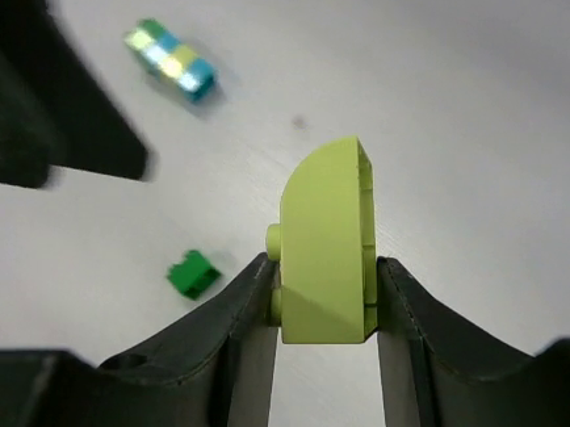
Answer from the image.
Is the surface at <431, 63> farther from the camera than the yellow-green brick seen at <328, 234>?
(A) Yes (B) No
A
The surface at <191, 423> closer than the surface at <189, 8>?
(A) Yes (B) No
A
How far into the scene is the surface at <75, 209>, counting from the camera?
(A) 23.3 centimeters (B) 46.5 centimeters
B
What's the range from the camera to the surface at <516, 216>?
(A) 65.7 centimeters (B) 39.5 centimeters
B
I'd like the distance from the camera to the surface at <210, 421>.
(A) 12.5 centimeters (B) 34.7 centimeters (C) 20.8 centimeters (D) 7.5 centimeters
D
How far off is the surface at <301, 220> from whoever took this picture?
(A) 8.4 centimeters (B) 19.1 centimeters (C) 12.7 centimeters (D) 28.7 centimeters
C
